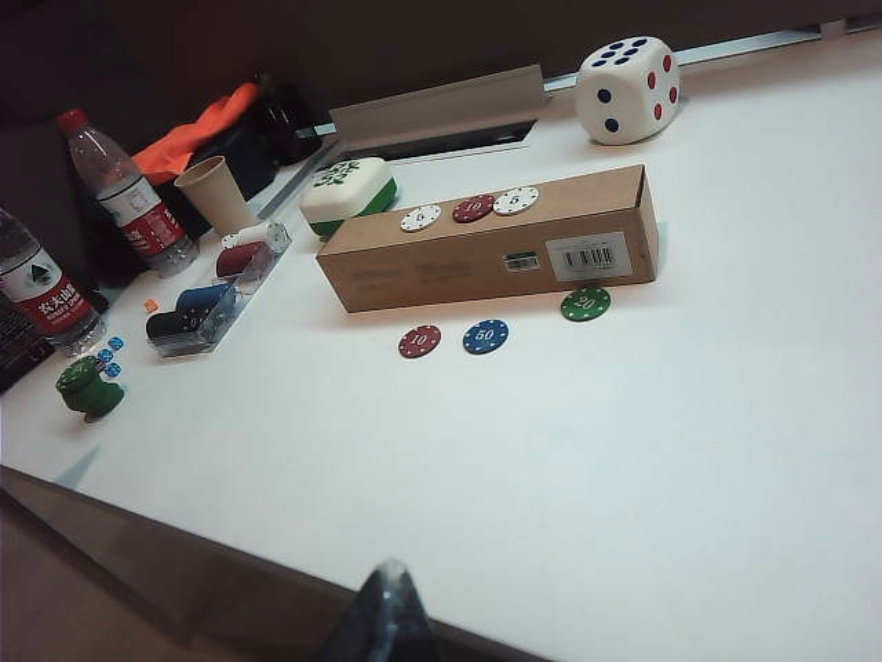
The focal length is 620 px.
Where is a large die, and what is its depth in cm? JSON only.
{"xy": [629, 90], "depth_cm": 61.4}
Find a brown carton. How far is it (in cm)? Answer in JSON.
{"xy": [487, 242], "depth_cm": 50.2}
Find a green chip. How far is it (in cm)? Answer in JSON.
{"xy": [586, 302], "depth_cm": 48.5}
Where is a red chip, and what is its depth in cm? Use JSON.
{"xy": [418, 342], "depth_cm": 52.9}
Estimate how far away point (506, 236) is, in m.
0.492
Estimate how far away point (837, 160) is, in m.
0.506
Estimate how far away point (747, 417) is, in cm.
35.9
